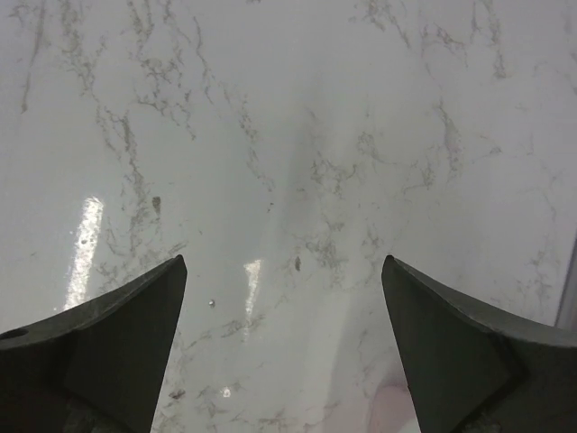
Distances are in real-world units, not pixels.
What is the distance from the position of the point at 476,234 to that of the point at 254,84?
248mm

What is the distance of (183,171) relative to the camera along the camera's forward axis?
28.8cm

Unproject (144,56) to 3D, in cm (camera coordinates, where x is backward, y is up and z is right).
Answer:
(-27.8, 12.8, -11.3)

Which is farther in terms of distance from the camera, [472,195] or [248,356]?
[472,195]

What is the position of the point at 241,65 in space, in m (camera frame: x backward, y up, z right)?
(-0.290, 0.126, -0.038)

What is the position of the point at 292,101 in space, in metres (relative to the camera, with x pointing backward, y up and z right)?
(-0.299, 0.098, 0.005)

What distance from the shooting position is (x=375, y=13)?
30.6 cm

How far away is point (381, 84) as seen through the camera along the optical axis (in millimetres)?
311

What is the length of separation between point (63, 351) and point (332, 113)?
0.907ft

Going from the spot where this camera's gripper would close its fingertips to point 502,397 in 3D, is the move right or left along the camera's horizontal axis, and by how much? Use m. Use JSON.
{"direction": "right", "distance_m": 0.044}

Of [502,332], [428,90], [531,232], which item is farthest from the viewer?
[531,232]

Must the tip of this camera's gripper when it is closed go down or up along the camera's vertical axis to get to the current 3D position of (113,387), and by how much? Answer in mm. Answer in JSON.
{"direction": "down", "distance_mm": 22}

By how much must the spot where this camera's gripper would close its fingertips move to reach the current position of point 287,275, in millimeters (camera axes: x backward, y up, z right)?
(-159, -30, 2)

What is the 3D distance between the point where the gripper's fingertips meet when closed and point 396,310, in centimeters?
4.8

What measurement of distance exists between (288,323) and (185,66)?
0.233 meters

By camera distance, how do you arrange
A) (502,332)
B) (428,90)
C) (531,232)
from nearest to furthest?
(502,332)
(428,90)
(531,232)

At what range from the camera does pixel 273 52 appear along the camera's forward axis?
0.964 feet

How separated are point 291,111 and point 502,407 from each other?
0.267 metres

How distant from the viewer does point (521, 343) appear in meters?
0.063

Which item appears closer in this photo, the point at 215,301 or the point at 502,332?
the point at 502,332

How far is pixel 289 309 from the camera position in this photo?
1.019 ft

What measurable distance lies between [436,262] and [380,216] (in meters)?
0.072

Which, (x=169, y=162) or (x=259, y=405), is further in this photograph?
(x=259, y=405)

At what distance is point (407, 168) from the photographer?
1.049 ft

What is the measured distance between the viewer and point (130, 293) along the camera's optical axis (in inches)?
4.04

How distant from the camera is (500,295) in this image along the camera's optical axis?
344mm
